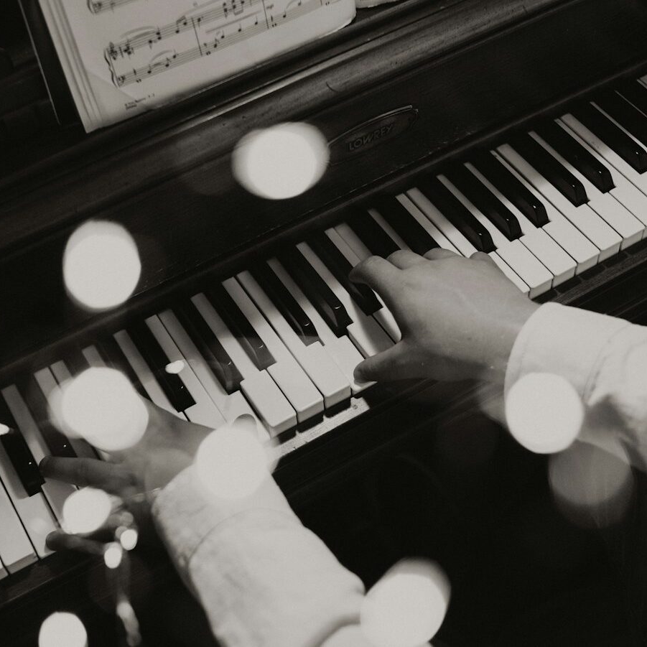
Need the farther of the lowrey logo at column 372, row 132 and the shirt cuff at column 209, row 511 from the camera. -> the lowrey logo
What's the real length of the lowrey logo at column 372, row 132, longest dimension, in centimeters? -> 7.7 cm
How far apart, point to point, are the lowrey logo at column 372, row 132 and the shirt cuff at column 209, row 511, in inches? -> 13.4 in
